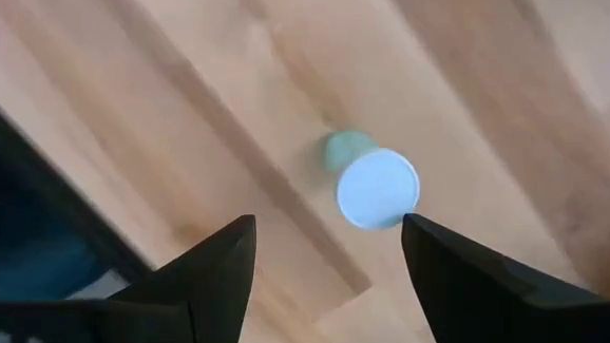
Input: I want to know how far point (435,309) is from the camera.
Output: about 8.6 cm
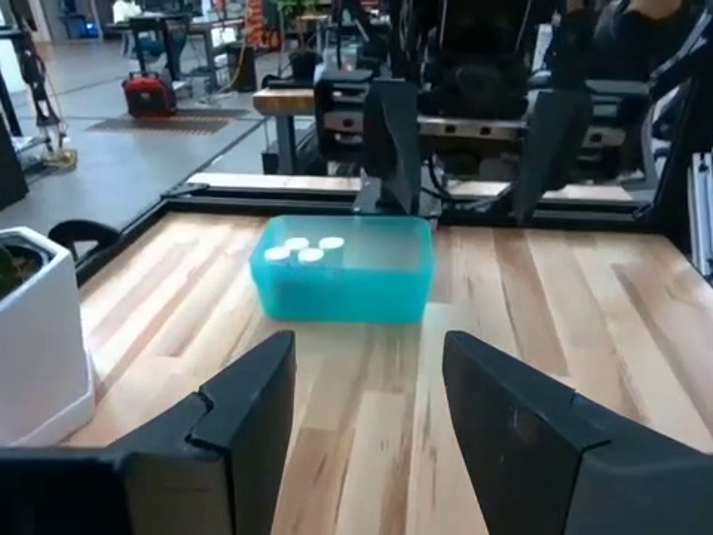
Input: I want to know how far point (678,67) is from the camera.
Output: about 57.7 cm
